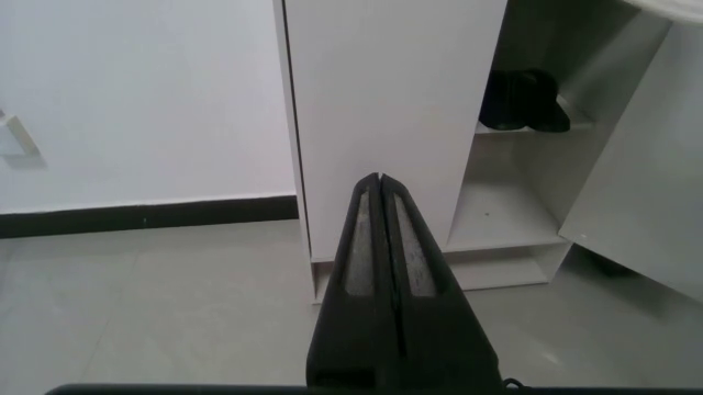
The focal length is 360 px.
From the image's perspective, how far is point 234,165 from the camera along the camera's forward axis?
903 mm

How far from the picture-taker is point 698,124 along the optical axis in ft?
1.730

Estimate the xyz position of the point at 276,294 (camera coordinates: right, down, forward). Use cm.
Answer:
(-17.5, 21.9, 84.3)

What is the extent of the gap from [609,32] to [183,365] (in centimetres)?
101.9

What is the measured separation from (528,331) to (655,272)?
264mm

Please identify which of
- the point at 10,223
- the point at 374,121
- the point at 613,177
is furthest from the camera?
the point at 10,223

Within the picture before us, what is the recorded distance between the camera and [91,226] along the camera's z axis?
0.960m

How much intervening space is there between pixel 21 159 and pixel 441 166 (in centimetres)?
95.4

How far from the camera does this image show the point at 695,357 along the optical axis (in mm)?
745

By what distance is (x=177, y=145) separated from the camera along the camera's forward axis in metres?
0.852

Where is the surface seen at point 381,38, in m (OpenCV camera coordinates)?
(0.040, -0.206, 0.450)

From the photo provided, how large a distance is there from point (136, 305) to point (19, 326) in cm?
24.3

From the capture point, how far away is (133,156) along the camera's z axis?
0.858 m

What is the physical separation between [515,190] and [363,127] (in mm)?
528

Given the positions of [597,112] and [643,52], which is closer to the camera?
[643,52]

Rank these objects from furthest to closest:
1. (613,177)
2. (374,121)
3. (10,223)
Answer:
(10,223), (613,177), (374,121)

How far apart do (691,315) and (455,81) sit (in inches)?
32.68

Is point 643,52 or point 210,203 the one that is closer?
point 643,52

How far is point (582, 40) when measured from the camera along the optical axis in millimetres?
686

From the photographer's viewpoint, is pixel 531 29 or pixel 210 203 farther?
pixel 210 203

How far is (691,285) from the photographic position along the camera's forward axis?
629mm

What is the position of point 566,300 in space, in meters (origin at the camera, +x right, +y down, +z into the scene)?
(0.513, 0.234, 0.840)

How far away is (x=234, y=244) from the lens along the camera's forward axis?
95.1 centimetres
